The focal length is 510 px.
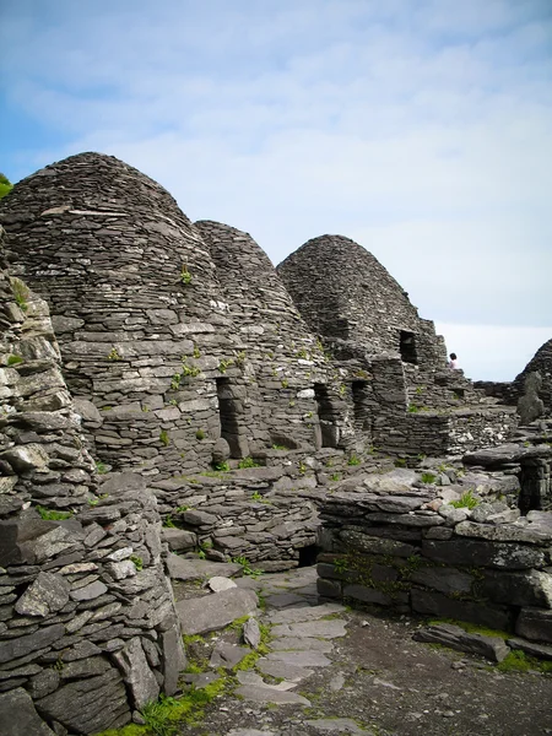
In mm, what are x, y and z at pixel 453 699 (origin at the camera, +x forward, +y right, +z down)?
(4203, 1456, 2726)

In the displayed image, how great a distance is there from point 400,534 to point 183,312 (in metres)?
6.82

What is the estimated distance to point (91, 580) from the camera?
4203 mm

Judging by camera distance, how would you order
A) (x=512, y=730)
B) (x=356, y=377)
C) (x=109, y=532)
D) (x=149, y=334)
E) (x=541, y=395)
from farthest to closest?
(x=541, y=395), (x=356, y=377), (x=149, y=334), (x=109, y=532), (x=512, y=730)

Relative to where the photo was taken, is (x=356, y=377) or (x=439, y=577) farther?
(x=356, y=377)

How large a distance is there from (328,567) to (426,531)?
146 cm

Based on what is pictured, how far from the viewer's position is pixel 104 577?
169 inches

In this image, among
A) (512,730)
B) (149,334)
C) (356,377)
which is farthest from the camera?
(356,377)

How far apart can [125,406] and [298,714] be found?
675 cm

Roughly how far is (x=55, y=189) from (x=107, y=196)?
109 cm

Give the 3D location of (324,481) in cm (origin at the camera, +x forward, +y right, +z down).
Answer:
(1257, 119, 279)

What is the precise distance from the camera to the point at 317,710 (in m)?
4.07

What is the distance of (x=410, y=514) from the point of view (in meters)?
5.93

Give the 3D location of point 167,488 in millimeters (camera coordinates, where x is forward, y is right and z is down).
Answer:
(9336, -1981, 2205)

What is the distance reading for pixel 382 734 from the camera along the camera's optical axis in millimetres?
3742

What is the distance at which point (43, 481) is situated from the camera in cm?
475

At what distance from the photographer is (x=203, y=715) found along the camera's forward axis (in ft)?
13.2

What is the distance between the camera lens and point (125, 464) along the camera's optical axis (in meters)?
9.41

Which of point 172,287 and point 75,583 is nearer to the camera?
point 75,583

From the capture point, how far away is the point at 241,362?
11.9 metres

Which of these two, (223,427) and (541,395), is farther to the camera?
(541,395)

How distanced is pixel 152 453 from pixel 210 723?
20.2ft

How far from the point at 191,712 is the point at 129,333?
726 cm
